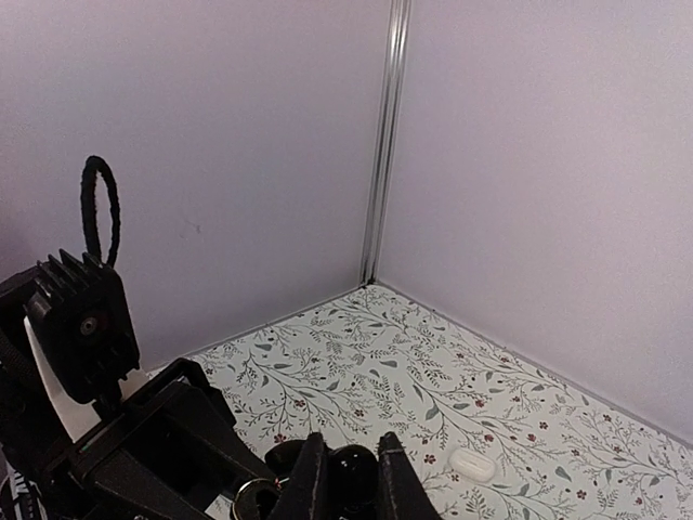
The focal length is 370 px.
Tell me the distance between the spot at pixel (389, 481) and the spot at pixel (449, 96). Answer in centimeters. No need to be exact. ~74cm
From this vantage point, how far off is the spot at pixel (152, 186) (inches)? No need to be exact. Somewhere near 20in.
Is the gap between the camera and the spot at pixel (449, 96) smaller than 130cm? yes
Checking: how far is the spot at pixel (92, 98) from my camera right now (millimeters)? Its depth is about 388mm.
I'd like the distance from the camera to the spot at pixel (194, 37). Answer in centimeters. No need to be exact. 45cm from the camera.
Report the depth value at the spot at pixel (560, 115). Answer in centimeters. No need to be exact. Somewhere near 53cm.
